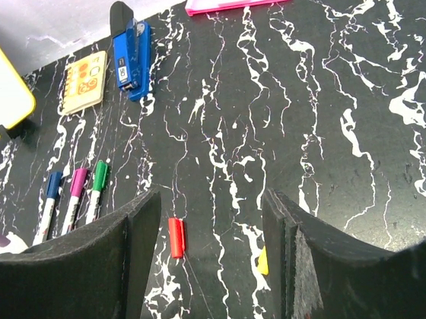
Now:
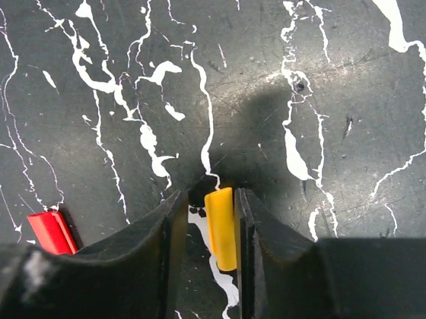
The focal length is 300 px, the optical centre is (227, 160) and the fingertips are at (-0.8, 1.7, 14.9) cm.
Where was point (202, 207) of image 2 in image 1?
[252, 226]
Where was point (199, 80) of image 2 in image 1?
[262, 165]
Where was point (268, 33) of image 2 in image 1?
[296, 146]
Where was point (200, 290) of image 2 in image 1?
[242, 276]
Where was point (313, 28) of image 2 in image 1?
[316, 145]
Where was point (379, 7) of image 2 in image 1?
[347, 138]
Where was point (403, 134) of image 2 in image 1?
[361, 195]
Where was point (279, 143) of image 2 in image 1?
[296, 196]
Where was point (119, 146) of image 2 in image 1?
[219, 192]
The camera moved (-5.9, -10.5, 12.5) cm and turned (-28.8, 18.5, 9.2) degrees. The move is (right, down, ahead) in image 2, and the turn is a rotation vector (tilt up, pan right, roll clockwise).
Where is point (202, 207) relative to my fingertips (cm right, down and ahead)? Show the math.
In image 1: (252, 226)
Lens distortion: small
With the camera's turn undone = (252, 226) rotated by (28.8, -18.5, -9.2) degrees = (149, 74)
Parallax in y = 74 - 207 = -133 px
Pixels from centre = 74 - 160 = -86 px
Depth = (focal length · move down - pixels from centre · move ahead) / parallax = (300 · (-10.5) - (-86) · 12.5) / (-133) = (-3150 - (-1075)) / (-133) = -2075 / (-133) = 15.6 cm
Right of the camera = (x - centre x) · depth / focal length = (202 - 227) · 15.6 / 300 = -1.3 cm
Down from the camera = (y - centre y) · depth / focal length = (207 - 160) · 15.6 / 300 = 2.4 cm
From the fingertips = (right, down, depth) - fingertips = (-1.3, 2.4, 15.6) - (-0.8, 1.7, 14.9) = (-0.5, 0.7, 0.7) cm
Would the fingertips close on that exact spot? maybe
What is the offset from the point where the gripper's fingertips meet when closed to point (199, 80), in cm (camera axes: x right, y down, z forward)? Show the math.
In image 1: (262, 165)
Lens distortion: small
With the camera's turn undone = (262, 165) rotated by (28.8, -18.5, -9.2) degrees = (147, 1)
Parallax in y = 1 - 80 = -79 px
Pixels from centre = 1 - 160 = -159 px
Depth = (focal length · move down - pixels from centre · move ahead) / parallax = (300 · (-10.5) - (-159) · 12.5) / (-79) = (-3150 - (-1987.5)) / (-79) = -1162.5 / (-79) = 14.7 cm
Right of the camera = (x - centre x) · depth / focal length = (199 - 227) · 14.7 / 300 = -1.4 cm
Down from the camera = (y - centre y) · depth / focal length = (80 - 160) · 14.7 / 300 = -3.9 cm
From the fingertips = (right, down, depth) - fingertips = (-1.4, -3.9, 14.7) - (-0.8, 1.7, 14.9) = (-0.6, -5.6, -0.2) cm
Would the fingertips close on that exact spot? no
